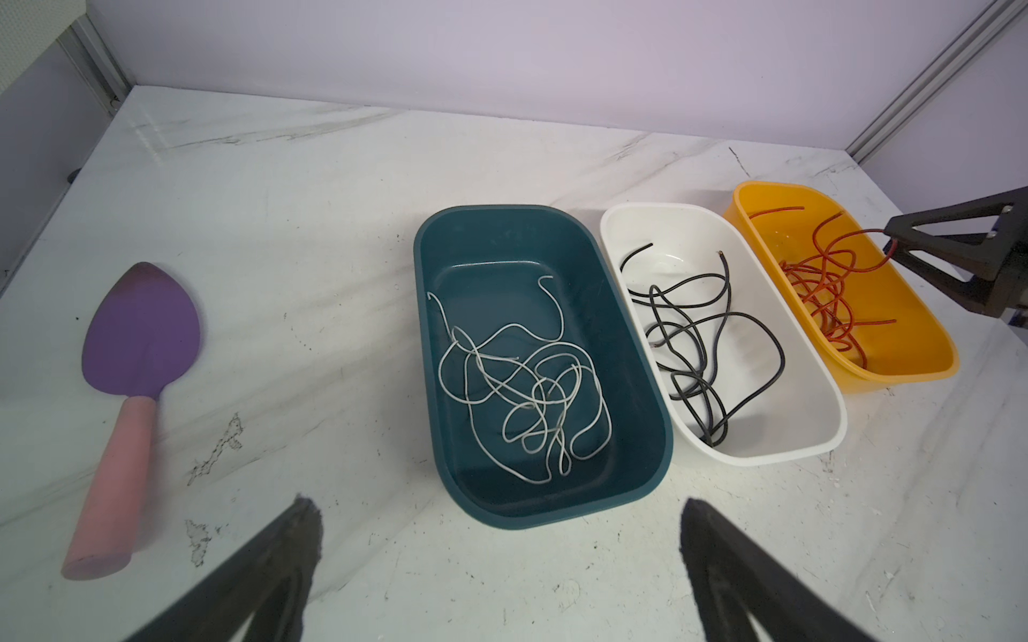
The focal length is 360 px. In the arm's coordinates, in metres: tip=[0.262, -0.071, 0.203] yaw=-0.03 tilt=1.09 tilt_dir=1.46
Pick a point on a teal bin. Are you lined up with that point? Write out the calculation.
Teal bin: pixel (483, 248)
Going straight down, the gripper lands at: (454, 567)
Gap right in the picture: about 0.008 m
Gap up in the picture: about 0.246 m
Picture right, in the arm's axes = (cos(yaw), sin(yaw)) = (cos(-0.03), sin(-0.03)) = (1.000, -0.030)
Picture up, in the arm's axes = (-sin(yaw), cos(yaw)) = (0.030, 1.000)
Move = gap right * picture right + gap up * picture up = 0.008 * (1.000, -0.030) + 0.246 * (0.030, 1.000) = (0.015, 0.246) m
Goal = tip + move = (0.262, -0.071) + (0.015, 0.246) = (0.277, 0.175) m
Distance to move = sqrt(0.015^2 + 0.246^2) = 0.246 m
Lined up (within 0.02 m)? 0.246 >= 0.02, so no
